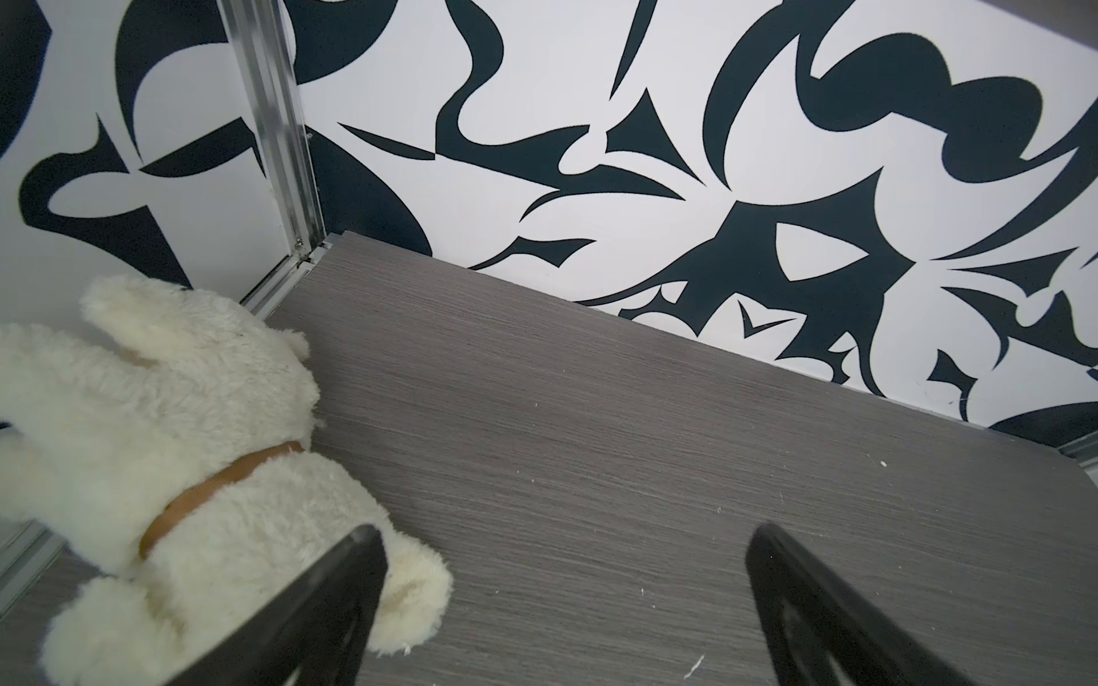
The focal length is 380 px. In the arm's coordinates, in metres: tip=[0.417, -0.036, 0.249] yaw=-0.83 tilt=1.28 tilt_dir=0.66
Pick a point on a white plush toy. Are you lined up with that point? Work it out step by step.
White plush toy: pixel (131, 425)
Spot straight below the gripper: (463, 673)
Gap right in the picture ≈ -0.190 m
Gap up in the picture ≈ 0.074 m
Picture right, in the arm's axes = (cos(yaw), sin(yaw)) = (cos(-0.83), sin(-0.83)) = (0.675, -0.738)
Picture up, in the arm's axes = (-sin(yaw), cos(yaw)) = (0.738, 0.675)
Move = gap right × picture right + gap up × picture up = -0.190 × (0.675, -0.738) + 0.074 × (0.738, 0.675) = (-0.074, 0.190) m
New position = tip + move = (0.417, -0.036) + (-0.074, 0.190) = (0.343, 0.154) m
Distance to move = √((-0.074)² + 0.190²) = 0.204 m
Lined up (within 0.02 m)? 0.204 ≥ 0.02, so no
